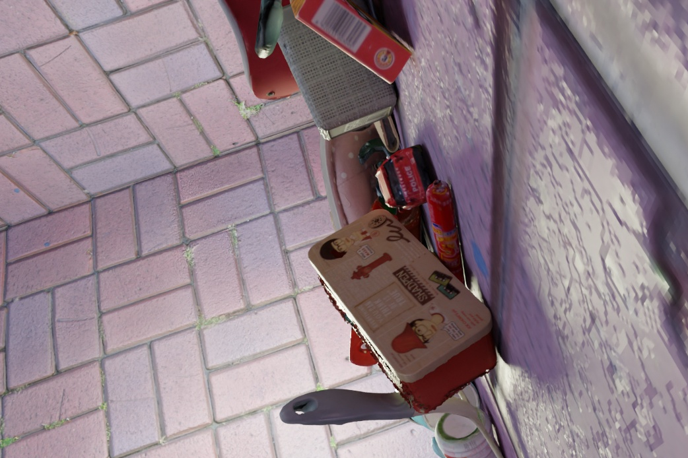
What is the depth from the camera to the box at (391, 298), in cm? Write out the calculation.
Opposite edges: (349, 223), (469, 383)
True size parallel to the image plane ≈ 16.8 cm
Size in pixels = sqrt((469 - 349)^2 + (383 - 223)^2) = 200 px
Focal length ≈ 610 px
Distance from the camera = focal length * true size / size in pixels = 610 * 16.8 / 200 = 51.2 cm
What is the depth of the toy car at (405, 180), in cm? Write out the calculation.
Opposite edges: (398, 150), (415, 206)
True size parallel to the image plane ≈ 5.3 cm
Size in pixels = sqrt((415 - 398)^2 + (206 - 150)^2) = 59 px
Distance from the camera = focal length * true size / size in pixels = 610 * 5.3 / 59 = 54.8 cm
